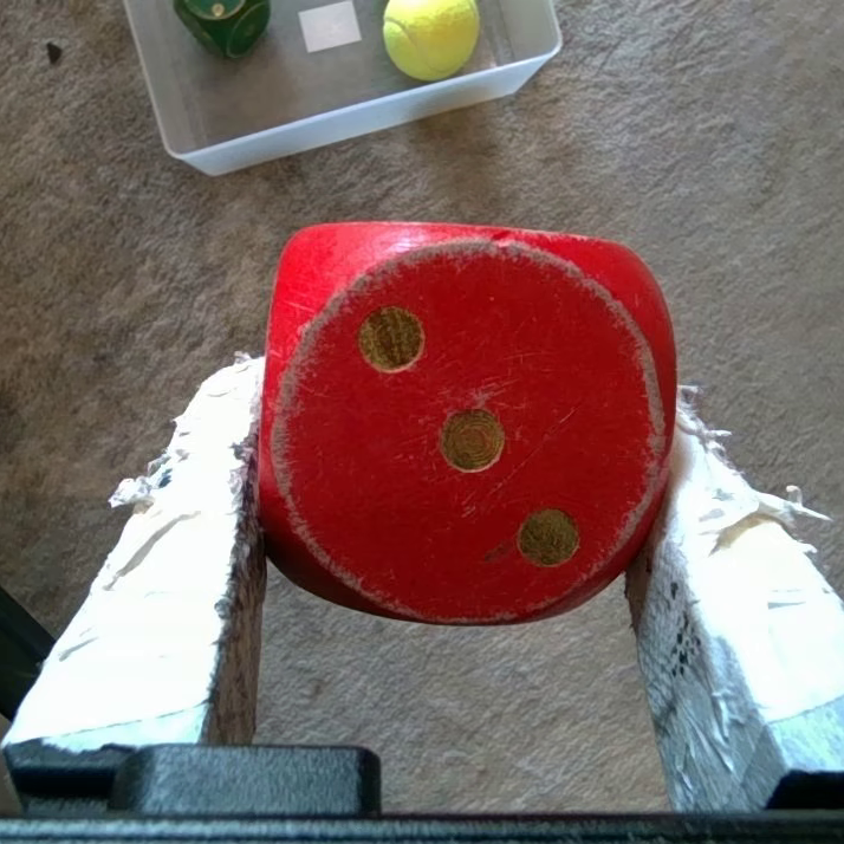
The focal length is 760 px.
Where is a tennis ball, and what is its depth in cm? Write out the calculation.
Position in the image: (432, 54)
Edge pixels: (384, 40), (476, 40)
Apparent span = 476 - 384 = 92 px
Physical span: about 6.3 cm
Distance from the camera = focal length * physical span / apparent span = 760 * 6.3 / 92 = 52.0 cm
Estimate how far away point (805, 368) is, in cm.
57.7
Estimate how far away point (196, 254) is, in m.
0.563
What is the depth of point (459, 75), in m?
0.537
